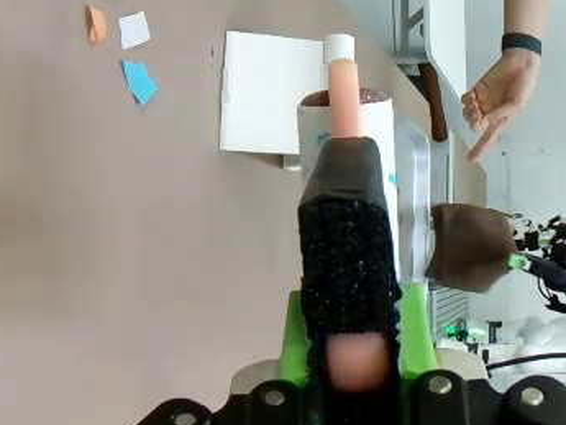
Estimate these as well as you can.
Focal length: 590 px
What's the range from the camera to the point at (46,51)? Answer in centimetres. 30.7 centimetres.
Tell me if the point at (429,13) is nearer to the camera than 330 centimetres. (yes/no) Yes.
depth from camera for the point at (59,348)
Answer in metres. 0.323 metres.
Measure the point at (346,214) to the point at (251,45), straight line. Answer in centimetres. 39.9 centimetres.
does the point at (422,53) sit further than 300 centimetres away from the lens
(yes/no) No.
